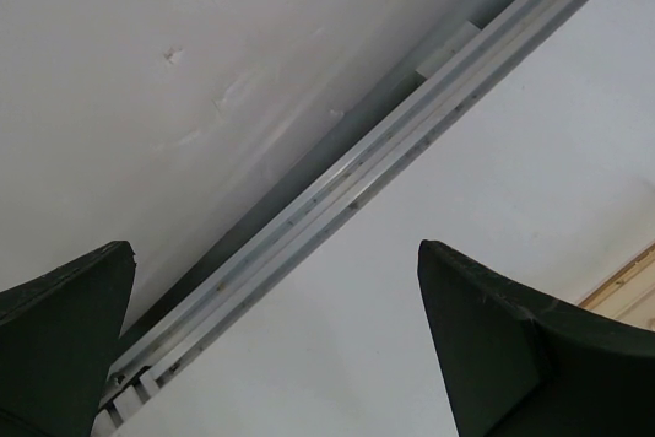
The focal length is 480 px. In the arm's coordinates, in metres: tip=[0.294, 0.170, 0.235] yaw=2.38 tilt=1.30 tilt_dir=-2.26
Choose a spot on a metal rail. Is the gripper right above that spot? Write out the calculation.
Metal rail: pixel (384, 161)
Going straight down, the gripper lands at: (359, 335)
Gap right in the picture ~ 0.028 m
Gap up in the picture ~ 0.141 m
Picture right, in the arm's axes = (cos(yaw), sin(yaw)) = (cos(2.38), sin(2.38)) = (-0.724, 0.690)
Picture up, in the arm's axes = (-sin(yaw), cos(yaw)) = (-0.690, -0.724)
Move = gap right * picture right + gap up * picture up = 0.028 * (-0.724, 0.690) + 0.141 * (-0.690, -0.724) = (-0.118, -0.083) m
New position = tip + move = (0.294, 0.170) + (-0.118, -0.083) = (0.176, 0.087) m
Distance to move = sqrt((-0.118)**2 + (-0.083)**2) = 0.144 m
Lined up (within 0.02 m)? 0.144 >= 0.02, so no
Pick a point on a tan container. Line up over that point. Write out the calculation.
Tan container: pixel (647, 284)
Going straight down, the gripper lands at: (359, 335)
Gap right in the picture ~ 0.189 m
Gap up in the picture ~ 0.023 m
Picture right, in the arm's axes = (cos(yaw), sin(yaw)) = (cos(2.38), sin(2.38)) = (-0.724, 0.690)
Picture up, in the arm's axes = (-sin(yaw), cos(yaw)) = (-0.690, -0.724)
Move = gap right * picture right + gap up * picture up = 0.189 * (-0.724, 0.690) + 0.023 * (-0.690, -0.724) = (-0.153, 0.114) m
New position = tip + move = (0.294, 0.170) + (-0.153, 0.114) = (0.141, 0.284) m
Distance to move = sqrt((-0.153)**2 + 0.114**2) = 0.191 m
Lined up before the move (within 0.02 m)? 0.191 >= 0.02, so no
